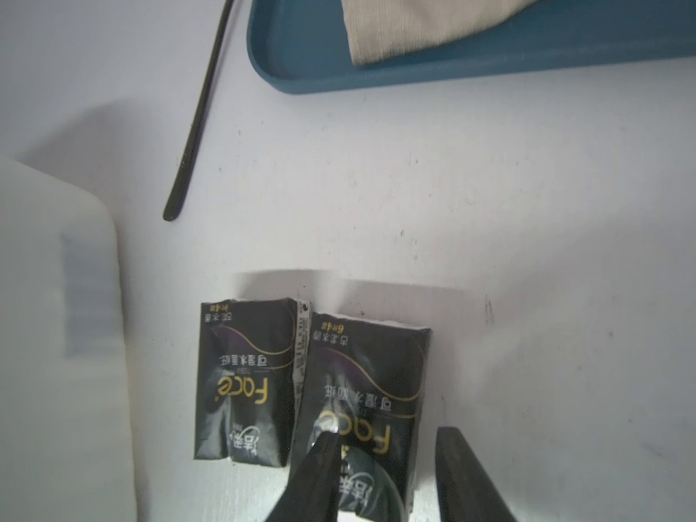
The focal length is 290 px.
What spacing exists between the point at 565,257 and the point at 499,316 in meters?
0.031

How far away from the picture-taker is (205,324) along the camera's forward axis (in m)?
0.130

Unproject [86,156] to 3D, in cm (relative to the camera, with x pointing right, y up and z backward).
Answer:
(-18.6, 6.9, -21.7)

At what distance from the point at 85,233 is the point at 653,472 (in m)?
0.269

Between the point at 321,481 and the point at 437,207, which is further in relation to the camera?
the point at 437,207

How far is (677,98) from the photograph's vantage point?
10.1 centimetres

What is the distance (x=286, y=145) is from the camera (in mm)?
158

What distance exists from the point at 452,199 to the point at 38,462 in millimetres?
198

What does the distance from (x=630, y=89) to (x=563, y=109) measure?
0.022 meters

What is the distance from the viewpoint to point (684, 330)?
9.1cm

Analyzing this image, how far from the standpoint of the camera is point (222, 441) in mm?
119

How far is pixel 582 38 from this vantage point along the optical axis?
0.111m

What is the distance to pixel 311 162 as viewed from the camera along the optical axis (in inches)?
5.92

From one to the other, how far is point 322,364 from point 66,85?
29.9cm

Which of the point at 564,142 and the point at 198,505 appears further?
the point at 198,505

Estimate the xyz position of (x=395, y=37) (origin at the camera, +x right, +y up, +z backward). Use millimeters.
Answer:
(20, 86, -122)

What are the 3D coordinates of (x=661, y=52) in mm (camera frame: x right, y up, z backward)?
(108, 67, -98)

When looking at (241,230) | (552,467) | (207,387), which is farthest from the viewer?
(241,230)

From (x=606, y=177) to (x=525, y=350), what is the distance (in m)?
0.067

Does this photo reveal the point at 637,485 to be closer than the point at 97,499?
Yes

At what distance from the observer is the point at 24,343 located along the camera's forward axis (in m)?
0.130

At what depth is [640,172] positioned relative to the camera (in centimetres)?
10.2

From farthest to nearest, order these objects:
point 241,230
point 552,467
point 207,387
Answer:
1. point 241,230
2. point 207,387
3. point 552,467
